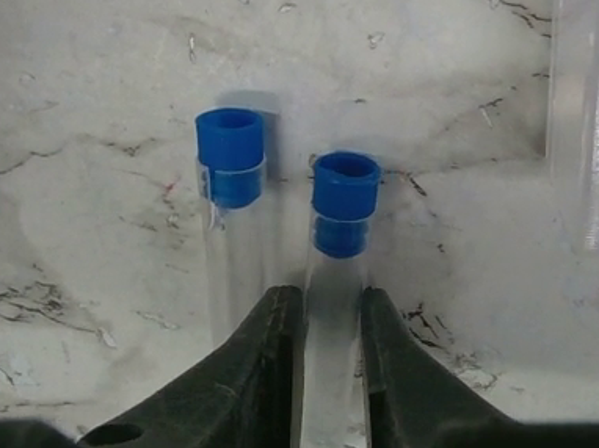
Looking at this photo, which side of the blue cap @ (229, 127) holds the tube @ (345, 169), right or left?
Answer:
Right.
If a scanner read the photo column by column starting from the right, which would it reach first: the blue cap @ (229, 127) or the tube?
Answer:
The tube.
